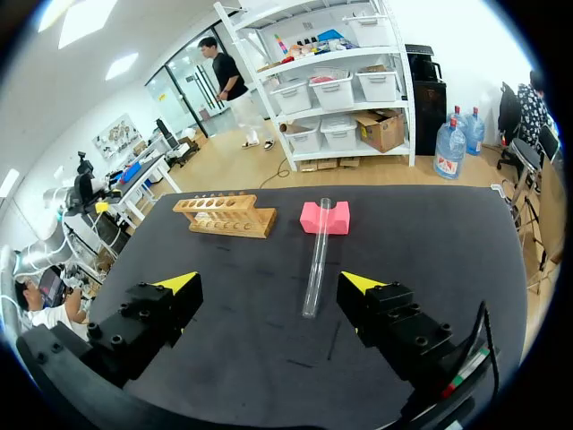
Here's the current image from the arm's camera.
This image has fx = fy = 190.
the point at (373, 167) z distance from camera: 57.6 in
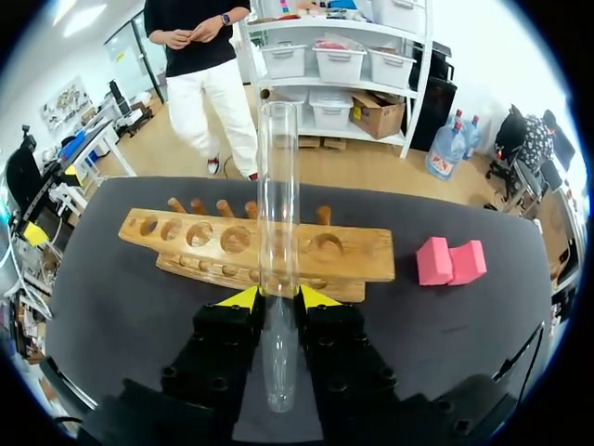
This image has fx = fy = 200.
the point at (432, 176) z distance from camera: 48.0 in
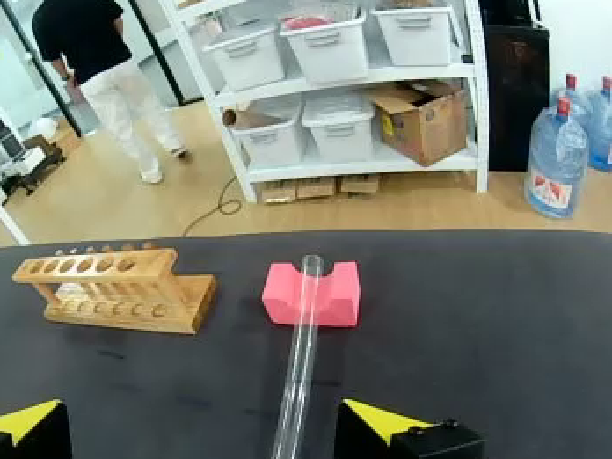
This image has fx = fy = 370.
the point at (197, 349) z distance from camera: 13.0 in
